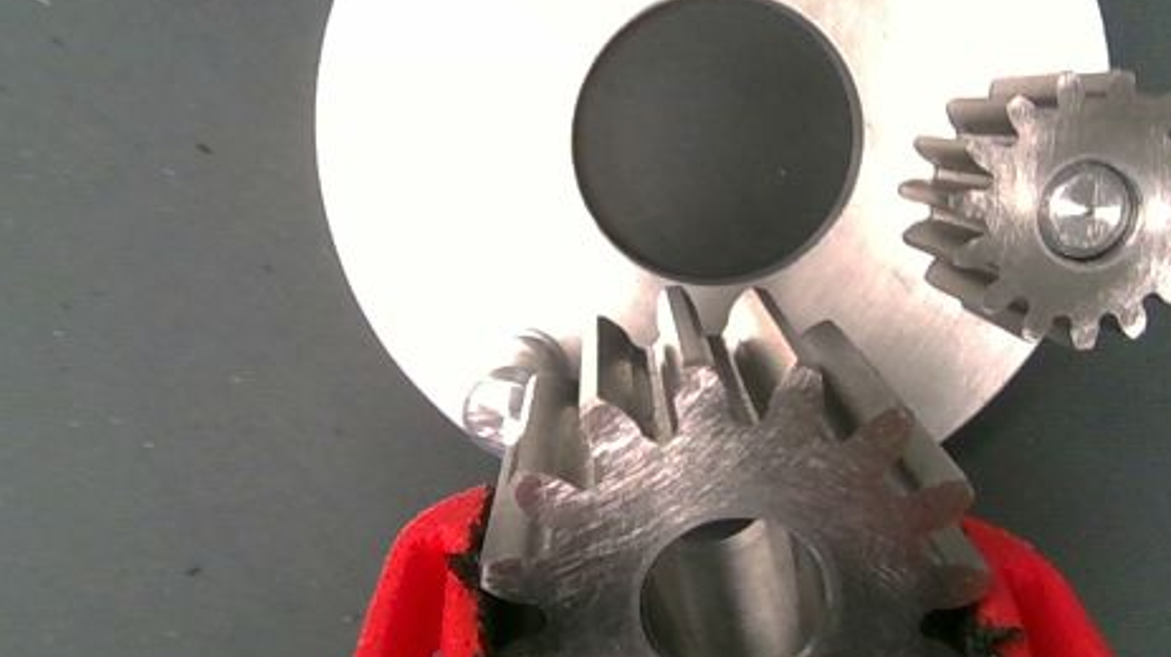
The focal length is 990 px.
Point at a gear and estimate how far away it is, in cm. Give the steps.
Location: (1068, 198)
Edges: (1051, 77), (1079, 346)
Size in the image = sqrt((1079 - 1051)^2 + (346 - 77)^2) = 270 px
Real size ≈ 4.0 cm
Depth = focal length * real size / size in the image = 990 * 4.0 / 270 = 14.7 cm
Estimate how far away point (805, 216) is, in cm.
17.4
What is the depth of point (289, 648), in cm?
18.6
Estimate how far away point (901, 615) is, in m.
0.080
